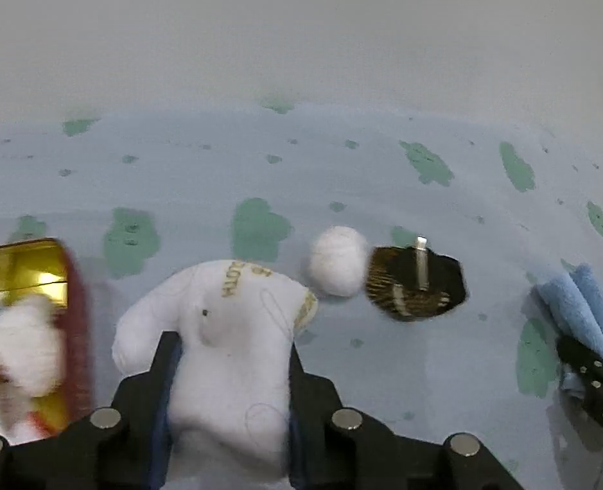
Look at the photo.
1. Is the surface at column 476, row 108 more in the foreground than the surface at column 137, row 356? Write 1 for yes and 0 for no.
0
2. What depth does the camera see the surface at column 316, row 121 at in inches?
roughly 14.9in
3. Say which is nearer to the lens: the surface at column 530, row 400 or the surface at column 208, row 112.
the surface at column 530, row 400
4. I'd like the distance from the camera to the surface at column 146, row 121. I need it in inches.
roughly 14.0in
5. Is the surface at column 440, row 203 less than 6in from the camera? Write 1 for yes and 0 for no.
0
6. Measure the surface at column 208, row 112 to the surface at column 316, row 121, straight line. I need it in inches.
roughly 4.3in
